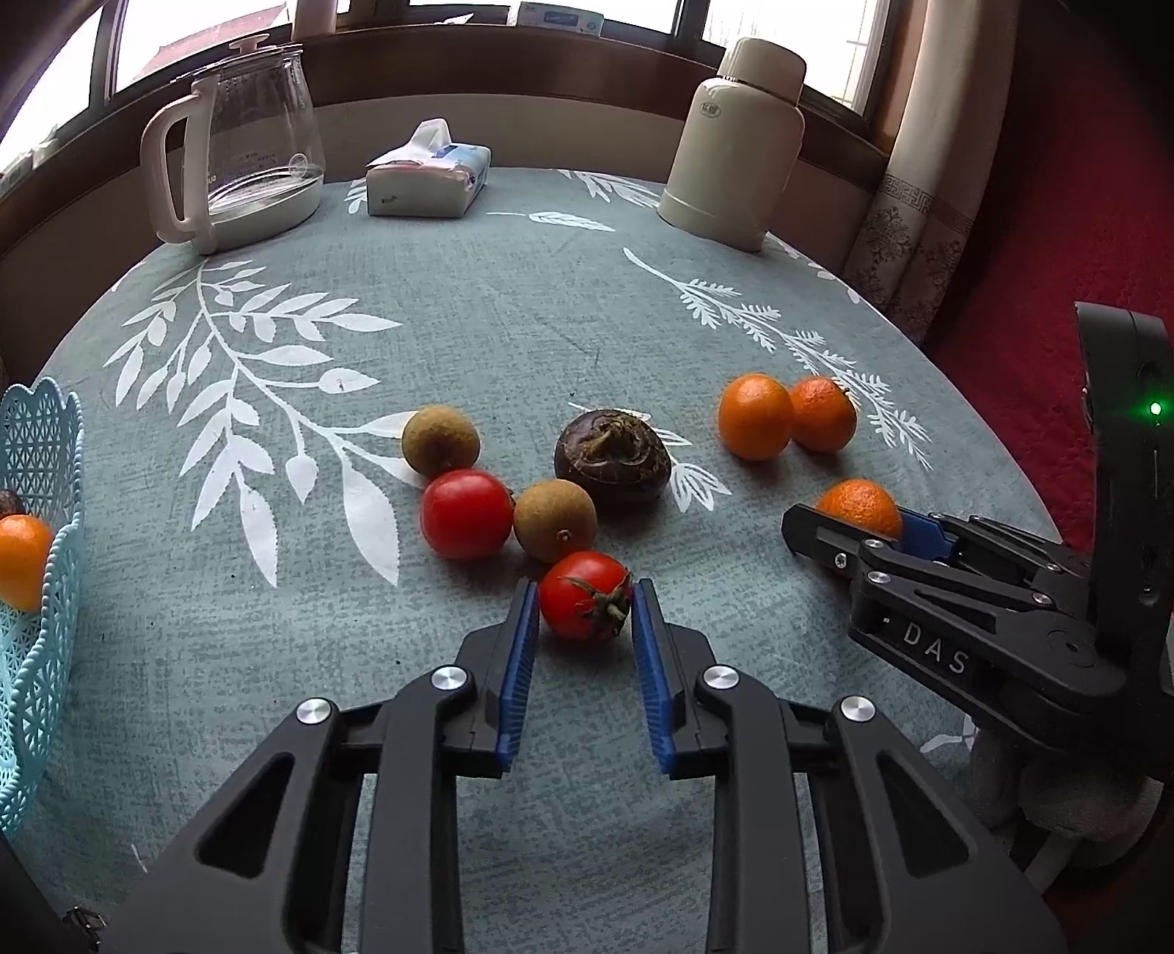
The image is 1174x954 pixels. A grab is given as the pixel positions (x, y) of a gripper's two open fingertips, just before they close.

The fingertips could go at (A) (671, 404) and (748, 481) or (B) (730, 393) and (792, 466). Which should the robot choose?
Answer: B

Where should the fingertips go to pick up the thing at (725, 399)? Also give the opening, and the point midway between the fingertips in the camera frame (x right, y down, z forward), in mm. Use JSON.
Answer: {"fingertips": [[694, 398], [801, 464]], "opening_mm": 58, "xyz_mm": [76, -23, 196]}

